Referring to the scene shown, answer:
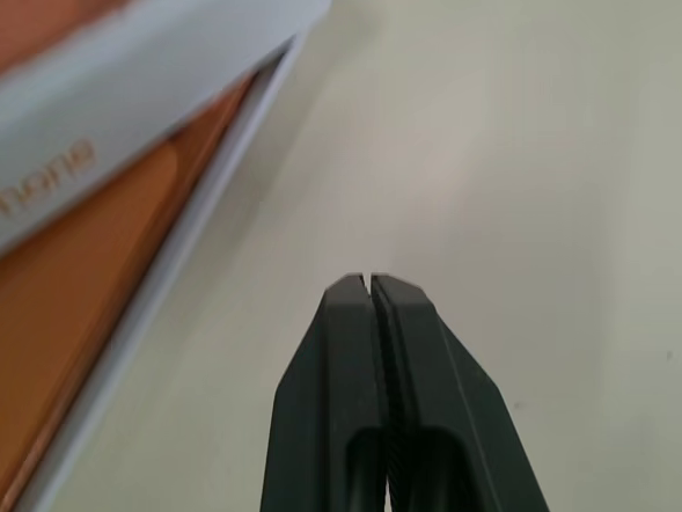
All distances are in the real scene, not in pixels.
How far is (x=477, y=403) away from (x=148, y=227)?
0.280 ft

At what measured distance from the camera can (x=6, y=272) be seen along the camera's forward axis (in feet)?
0.307

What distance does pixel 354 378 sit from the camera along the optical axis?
64 mm

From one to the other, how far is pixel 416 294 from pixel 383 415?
0.024 meters

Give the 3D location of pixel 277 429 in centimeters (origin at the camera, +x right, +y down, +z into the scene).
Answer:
(-0.9, 2.3, 6.1)

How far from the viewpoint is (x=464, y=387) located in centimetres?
6.5

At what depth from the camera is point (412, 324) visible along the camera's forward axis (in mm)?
71

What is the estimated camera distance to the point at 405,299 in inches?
3.04

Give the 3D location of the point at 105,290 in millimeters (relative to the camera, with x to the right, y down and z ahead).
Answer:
(-52, 8, 100)

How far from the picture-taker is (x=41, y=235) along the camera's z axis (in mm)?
97

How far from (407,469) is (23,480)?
0.081 metres

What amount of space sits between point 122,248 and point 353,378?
0.226 ft

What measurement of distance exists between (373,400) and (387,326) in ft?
0.047

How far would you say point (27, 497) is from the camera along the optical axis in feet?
0.297

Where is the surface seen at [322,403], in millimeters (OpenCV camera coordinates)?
(-3, 20, 62)

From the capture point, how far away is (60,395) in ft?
0.314

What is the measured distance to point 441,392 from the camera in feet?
0.206
